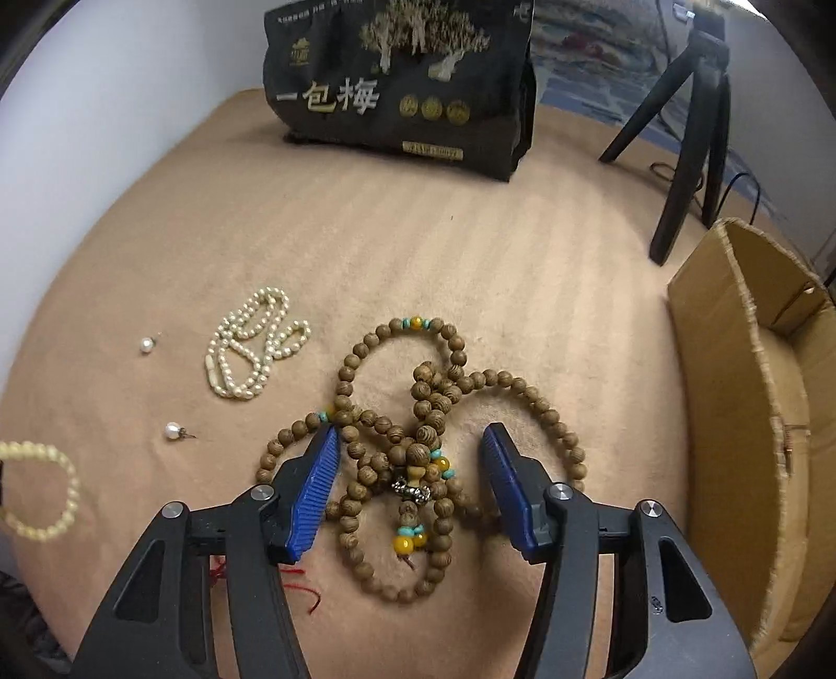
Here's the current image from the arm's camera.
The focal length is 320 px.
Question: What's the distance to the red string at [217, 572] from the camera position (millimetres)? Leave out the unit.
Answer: 89

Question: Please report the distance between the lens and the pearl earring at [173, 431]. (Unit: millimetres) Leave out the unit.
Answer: 120

